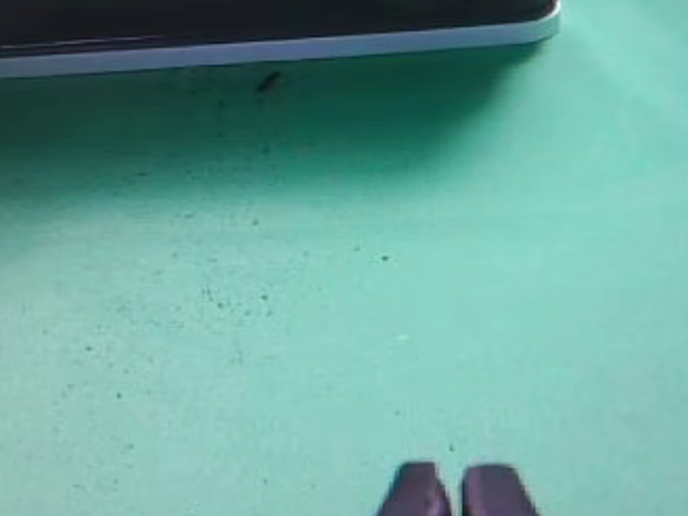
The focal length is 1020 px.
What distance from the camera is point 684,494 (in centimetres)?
26.2

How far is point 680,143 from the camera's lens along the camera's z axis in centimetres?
38.8

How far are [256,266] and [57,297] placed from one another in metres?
0.071

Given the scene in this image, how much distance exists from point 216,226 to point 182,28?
146 millimetres

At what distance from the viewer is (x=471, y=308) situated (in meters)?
0.334

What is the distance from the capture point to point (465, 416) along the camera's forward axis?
0.978ft

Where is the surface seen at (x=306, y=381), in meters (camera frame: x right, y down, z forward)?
(-0.011, 0.038, 0.322)

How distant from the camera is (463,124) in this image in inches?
16.79

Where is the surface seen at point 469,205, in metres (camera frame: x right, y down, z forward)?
(0.047, -0.020, 0.380)

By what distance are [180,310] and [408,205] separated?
92 millimetres

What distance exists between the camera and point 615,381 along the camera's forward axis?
297 millimetres

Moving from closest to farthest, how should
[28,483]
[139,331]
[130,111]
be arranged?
[28,483] < [139,331] < [130,111]

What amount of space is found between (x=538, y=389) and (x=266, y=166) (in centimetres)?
17.2

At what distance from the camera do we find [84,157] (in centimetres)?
45.7

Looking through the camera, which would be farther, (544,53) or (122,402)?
(544,53)

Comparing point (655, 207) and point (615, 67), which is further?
point (615, 67)

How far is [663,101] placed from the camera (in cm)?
41.3

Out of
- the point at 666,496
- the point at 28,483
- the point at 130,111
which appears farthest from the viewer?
the point at 130,111

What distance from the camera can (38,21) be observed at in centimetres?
51.5

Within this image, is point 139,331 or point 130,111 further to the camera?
point 130,111

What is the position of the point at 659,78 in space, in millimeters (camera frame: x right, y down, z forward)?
(135, -77, 429)

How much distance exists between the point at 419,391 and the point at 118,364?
0.102m

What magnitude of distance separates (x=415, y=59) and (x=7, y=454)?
0.837ft
